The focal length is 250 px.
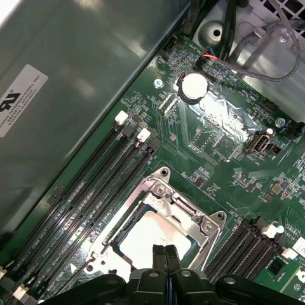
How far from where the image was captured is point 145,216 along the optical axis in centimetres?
18.6

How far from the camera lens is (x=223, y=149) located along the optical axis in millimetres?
198

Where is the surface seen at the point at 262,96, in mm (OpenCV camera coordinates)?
(87, -44, 200)

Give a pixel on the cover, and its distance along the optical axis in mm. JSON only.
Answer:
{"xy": [196, 224], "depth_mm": 189}

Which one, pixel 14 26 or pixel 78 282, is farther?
pixel 78 282

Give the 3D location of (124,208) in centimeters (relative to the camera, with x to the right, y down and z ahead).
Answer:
(-2.1, 4.3, 19.4)

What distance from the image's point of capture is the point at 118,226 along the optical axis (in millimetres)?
193

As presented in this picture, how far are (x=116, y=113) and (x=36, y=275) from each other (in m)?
0.14

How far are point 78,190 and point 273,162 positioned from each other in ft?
0.51

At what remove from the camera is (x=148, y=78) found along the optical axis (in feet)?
0.65

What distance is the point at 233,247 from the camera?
0.627ft

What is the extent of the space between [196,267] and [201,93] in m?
0.13

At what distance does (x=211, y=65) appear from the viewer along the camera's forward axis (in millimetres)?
200

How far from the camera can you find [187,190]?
0.643 ft

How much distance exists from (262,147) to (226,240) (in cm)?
7.7

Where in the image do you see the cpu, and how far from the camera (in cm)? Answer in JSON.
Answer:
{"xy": [149, 232], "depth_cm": 18.6}

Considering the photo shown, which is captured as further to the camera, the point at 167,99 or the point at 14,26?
the point at 167,99

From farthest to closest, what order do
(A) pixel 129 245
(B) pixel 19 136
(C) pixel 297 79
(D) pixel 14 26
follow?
(C) pixel 297 79
(A) pixel 129 245
(B) pixel 19 136
(D) pixel 14 26

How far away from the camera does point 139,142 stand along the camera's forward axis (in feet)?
0.61
